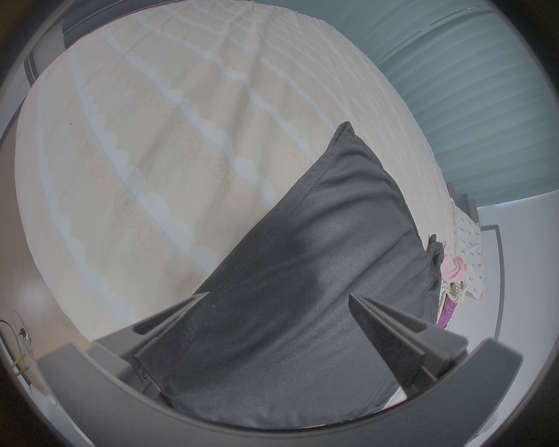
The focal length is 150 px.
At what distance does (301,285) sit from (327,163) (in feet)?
0.450

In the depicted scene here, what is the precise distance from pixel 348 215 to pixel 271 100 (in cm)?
16.7

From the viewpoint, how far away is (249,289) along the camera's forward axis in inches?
4.46

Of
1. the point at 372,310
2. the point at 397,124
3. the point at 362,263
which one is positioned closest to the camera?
the point at 372,310

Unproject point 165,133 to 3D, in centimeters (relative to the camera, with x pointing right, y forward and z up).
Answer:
(-9.8, 9.9, 7.8)

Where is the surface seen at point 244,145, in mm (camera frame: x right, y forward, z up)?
(-32, 129, 72)

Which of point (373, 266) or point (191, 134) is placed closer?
point (191, 134)

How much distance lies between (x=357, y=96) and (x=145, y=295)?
472mm

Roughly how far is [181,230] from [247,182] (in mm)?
66

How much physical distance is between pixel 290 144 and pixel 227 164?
73 mm

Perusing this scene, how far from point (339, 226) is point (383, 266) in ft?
0.374

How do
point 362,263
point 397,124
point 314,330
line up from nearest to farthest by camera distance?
point 314,330 → point 362,263 → point 397,124

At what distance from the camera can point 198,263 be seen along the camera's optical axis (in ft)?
0.339

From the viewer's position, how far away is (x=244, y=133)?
13.0 centimetres

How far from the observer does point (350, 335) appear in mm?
155

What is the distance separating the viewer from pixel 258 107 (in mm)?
140

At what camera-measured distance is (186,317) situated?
64 millimetres

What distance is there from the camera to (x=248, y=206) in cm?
12.5

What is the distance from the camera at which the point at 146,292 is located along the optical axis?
0.083 metres

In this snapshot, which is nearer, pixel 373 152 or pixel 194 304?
pixel 194 304

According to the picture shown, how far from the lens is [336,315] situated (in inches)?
5.77

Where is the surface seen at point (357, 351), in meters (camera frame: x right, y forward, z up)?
(0.111, 0.158, -0.181)

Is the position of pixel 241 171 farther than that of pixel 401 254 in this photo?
No
